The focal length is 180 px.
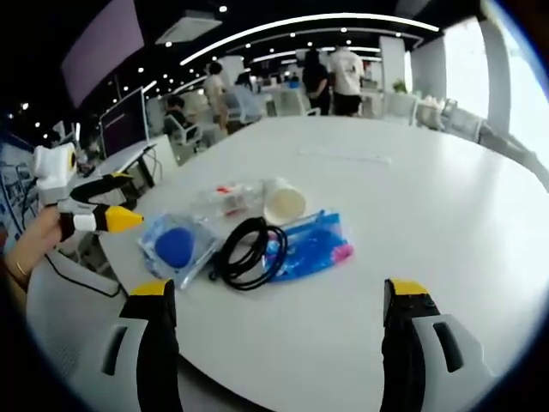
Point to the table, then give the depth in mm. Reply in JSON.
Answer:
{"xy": [429, 197], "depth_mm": 299}

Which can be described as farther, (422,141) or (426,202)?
(422,141)

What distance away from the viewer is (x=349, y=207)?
1.057 ft

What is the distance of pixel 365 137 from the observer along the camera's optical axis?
0.620 m

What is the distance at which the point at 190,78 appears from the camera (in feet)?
12.144

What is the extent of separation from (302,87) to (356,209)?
2553 mm

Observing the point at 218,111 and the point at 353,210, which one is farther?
the point at 218,111

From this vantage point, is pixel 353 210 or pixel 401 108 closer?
pixel 353 210

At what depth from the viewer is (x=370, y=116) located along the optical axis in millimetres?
2357

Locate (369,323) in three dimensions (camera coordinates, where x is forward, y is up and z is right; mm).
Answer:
(156, -139, 104)

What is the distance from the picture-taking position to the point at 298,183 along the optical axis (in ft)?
1.355

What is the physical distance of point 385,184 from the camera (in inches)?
14.18

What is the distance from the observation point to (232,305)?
0.202 metres

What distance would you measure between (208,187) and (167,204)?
0.127m

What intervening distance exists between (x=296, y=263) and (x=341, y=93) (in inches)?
101.22

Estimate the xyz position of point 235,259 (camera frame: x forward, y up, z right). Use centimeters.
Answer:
(26.3, -8.7, -6.5)

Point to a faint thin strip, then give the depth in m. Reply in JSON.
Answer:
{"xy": [342, 157], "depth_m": 0.494}

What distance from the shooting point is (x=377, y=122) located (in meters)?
0.821

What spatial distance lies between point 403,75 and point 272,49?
3896 millimetres
